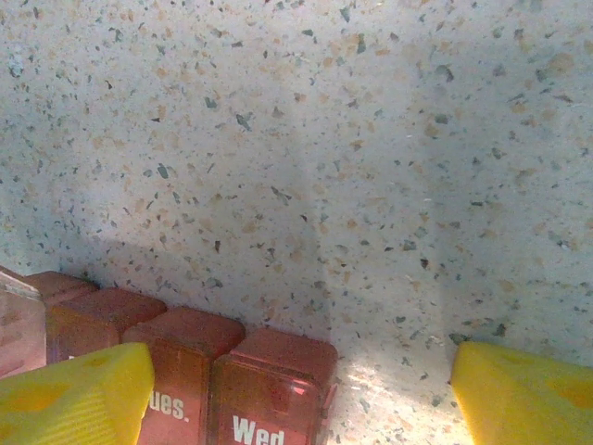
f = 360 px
Prompt: What is the true 3D distance from the surface at (435, 107) to the surface at (257, 289), in mm?
Response: 69 millimetres

Prompt: Please estimate how far the surface at (390, 101) lies from the surface at (478, 418). Measure in mm.
Response: 78 millimetres

Prompt: i need the depth for the surface at (478, 418)
Measure in mm.
Response: 82 millimetres

Prompt: What depth would a depth sensor at the camera report for the surface at (514, 327), in mm?
Response: 87 millimetres

Prompt: Report the depth value at the surface at (282, 109). Measure in mm.
Response: 99 millimetres

